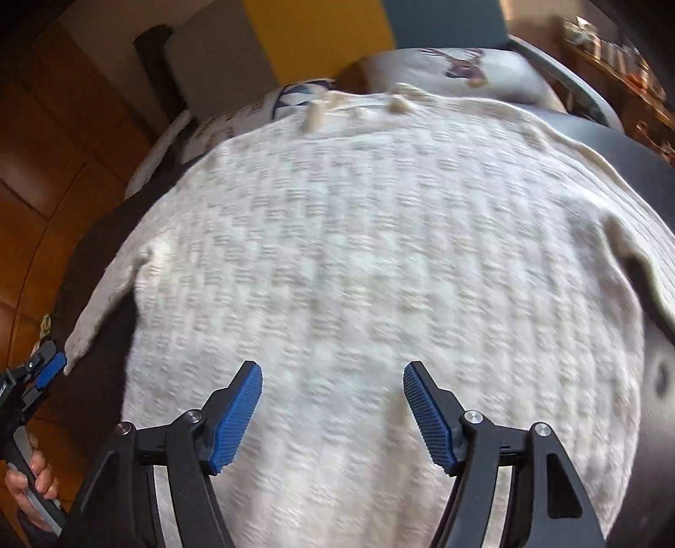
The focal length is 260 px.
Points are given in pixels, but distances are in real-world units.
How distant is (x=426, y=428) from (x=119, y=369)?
32.3 centimetres

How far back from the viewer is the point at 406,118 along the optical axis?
0.203 metres

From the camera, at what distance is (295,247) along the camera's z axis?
0.590 ft

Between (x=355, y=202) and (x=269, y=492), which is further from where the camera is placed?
(x=355, y=202)

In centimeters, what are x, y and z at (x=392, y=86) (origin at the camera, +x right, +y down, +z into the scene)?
(13.8, -47.9, 44.1)

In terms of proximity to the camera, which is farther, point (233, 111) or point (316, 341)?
point (233, 111)

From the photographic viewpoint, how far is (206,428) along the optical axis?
70 mm

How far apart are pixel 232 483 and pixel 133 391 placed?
13.7 centimetres

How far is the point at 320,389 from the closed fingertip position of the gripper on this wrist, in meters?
0.017

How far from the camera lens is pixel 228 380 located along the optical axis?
5.96 inches

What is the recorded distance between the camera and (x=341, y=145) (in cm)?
20.4

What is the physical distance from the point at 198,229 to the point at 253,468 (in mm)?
213

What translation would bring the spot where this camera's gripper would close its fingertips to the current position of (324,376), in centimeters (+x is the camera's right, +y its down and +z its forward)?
(-0.5, 0.8, 0.7)

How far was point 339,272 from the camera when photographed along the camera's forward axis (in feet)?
0.530

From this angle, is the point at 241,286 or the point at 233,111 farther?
the point at 233,111

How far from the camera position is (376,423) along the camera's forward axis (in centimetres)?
11.8

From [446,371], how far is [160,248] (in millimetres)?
271

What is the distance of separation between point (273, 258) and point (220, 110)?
2.984 feet

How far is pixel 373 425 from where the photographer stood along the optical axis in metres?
0.118

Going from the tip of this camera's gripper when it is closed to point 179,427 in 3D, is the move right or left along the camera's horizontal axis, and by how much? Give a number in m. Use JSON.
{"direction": "left", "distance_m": 0.050}

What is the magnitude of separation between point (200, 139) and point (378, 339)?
0.770 metres

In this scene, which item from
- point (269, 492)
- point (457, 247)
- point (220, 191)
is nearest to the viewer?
point (269, 492)

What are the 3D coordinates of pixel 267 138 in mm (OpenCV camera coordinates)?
(-77, -185, 260)

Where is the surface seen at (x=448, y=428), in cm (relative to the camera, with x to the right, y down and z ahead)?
(3.7, 4.3, 7.0)

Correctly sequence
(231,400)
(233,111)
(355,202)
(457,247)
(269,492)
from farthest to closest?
1. (233,111)
2. (355,202)
3. (457,247)
4. (269,492)
5. (231,400)

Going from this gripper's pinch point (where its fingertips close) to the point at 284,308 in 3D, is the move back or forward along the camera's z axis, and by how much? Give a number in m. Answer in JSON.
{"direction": "forward", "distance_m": 0.032}

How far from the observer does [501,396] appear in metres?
0.104
